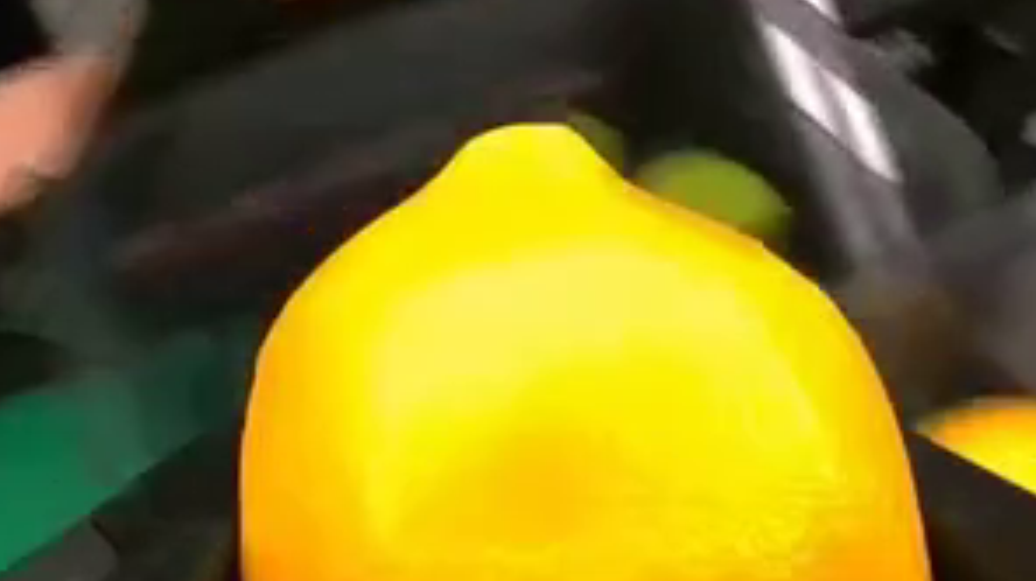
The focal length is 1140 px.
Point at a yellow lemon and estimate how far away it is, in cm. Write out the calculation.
Location: (558, 463)
Endpoints: (239, 486), (915, 486)
Size in pixels = 915 − 239 = 676 px
Real size ≈ 5.0 cm
Distance from the camera = focal length × real size / size in pixels = 1140 × 5.0 / 676 = 8.4 cm
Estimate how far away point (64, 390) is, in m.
0.340
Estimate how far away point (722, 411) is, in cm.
7.9
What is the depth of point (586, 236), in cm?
8.4
